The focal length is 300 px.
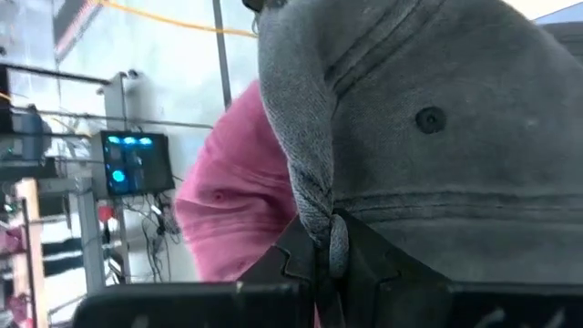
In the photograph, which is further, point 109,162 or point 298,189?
point 109,162

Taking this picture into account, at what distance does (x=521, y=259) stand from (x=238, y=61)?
194.9 centimetres

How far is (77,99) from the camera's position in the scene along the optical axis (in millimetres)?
3432

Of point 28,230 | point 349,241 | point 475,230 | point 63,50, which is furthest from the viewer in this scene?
point 63,50

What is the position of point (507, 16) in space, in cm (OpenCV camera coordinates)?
(10.6, -7.4, 14.4)

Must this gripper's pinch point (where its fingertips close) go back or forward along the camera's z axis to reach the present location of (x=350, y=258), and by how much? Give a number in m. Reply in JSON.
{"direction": "back", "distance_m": 0.033}

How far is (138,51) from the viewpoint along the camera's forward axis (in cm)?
269.0

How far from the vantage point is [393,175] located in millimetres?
141

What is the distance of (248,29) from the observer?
1.81 m

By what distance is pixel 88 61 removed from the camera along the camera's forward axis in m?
3.45

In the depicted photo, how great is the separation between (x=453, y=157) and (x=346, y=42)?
2.96 inches

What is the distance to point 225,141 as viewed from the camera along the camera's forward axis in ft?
0.55

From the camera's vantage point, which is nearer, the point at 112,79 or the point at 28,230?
the point at 28,230

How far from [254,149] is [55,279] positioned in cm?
285.7

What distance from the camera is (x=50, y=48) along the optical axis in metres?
4.29

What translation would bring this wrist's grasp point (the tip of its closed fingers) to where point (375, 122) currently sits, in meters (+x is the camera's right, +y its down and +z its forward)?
(0.029, -0.040, 0.032)

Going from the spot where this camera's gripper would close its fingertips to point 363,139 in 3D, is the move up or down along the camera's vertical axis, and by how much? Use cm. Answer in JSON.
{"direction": "up", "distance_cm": 3.2}

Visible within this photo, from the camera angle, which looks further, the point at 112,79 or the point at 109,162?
the point at 112,79

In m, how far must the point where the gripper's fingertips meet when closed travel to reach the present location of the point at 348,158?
0.04

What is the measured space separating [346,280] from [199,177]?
12.5 centimetres

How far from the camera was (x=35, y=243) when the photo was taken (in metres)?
1.83

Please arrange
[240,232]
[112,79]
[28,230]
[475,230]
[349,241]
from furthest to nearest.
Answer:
[112,79]
[28,230]
[240,232]
[475,230]
[349,241]

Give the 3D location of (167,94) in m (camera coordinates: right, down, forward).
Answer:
(-1.050, -0.602, 2.435)

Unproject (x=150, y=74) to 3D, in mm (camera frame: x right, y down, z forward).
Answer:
(-1256, -814, 2574)

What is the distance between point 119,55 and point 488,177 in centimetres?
352.6

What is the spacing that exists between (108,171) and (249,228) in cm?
224.4

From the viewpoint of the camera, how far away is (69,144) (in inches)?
102.84
